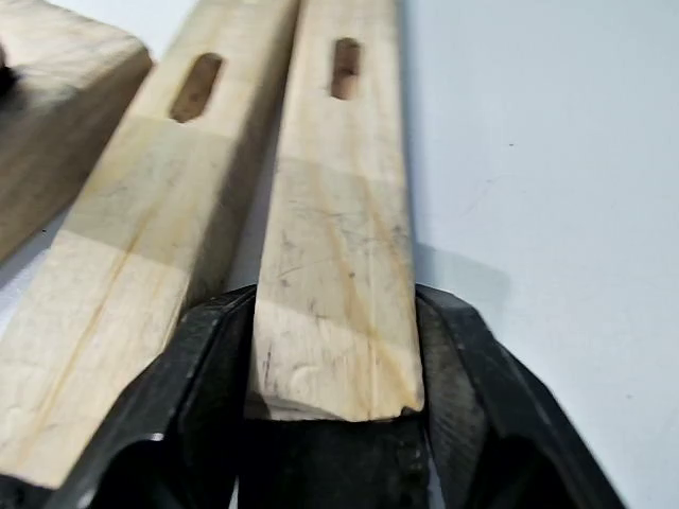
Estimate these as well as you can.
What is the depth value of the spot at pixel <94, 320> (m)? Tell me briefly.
That's 0.075 meters.
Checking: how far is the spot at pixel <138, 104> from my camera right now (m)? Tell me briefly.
0.103 meters.
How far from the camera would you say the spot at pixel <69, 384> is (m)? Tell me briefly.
Roughly 0.070 meters.
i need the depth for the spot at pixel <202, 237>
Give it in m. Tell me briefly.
It's 0.087 meters away.
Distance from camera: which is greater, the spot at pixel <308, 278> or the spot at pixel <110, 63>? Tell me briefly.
That's the spot at pixel <110, 63>.
